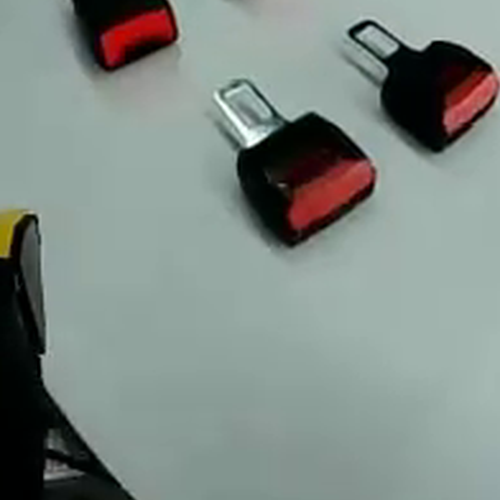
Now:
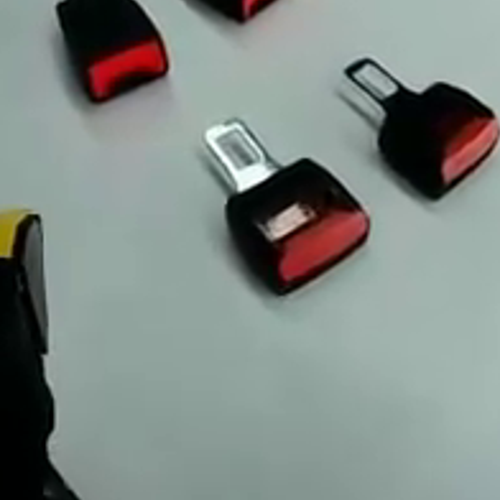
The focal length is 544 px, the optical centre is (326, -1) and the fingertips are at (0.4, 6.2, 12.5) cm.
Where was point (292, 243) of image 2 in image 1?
[301, 193]
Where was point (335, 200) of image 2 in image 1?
[342, 152]
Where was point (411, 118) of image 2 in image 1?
[413, 75]
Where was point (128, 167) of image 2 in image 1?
[140, 128]
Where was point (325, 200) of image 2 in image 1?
[332, 152]
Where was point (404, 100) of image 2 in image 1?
[405, 58]
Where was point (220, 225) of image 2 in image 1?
[231, 179]
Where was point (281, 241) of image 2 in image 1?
[291, 191]
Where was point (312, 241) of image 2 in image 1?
[320, 191]
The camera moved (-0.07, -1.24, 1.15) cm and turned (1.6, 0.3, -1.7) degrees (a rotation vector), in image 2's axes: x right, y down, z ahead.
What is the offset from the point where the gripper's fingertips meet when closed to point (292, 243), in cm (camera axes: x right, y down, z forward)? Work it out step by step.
Same point in image 1: (301, 193)
Lens distortion: too large to triangulate
Estimated depth ≈ 21.1 cm
Right of the camera ≈ -1.4 cm
Down from the camera ≈ 10.2 cm
Offset = (right, down, depth) - fingertips = (-1.4, 10.2, 21.1) - (0.4, 6.2, 12.5) = (-1.8, 4.0, 8.6) cm
Between the fingers? no
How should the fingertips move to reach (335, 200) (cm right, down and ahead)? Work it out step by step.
Same point in image 1: (342, 152)
Lens distortion: too large to triangulate
Estimated depth ≈ 22.7 cm
Right of the camera ≈ 0.4 cm
Down from the camera ≈ 8.8 cm
Offset = (right, down, depth) - fingertips = (0.4, 8.8, 22.7) - (0.4, 6.2, 12.5) = (0.0, 2.6, 10.2) cm
Between the fingers? no
